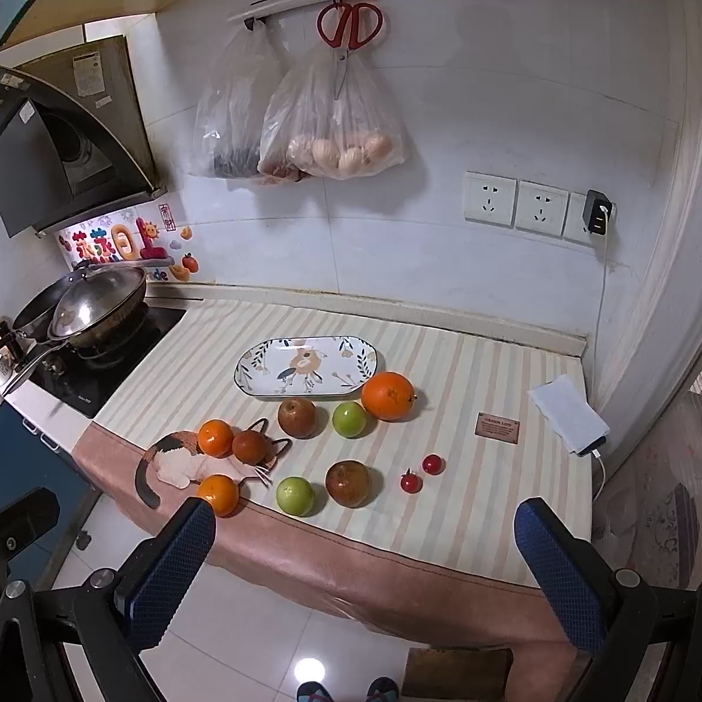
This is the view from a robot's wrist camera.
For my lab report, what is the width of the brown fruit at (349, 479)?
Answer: 6 centimeters
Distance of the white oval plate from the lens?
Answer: 69 centimeters
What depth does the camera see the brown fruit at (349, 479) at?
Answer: 48 centimeters
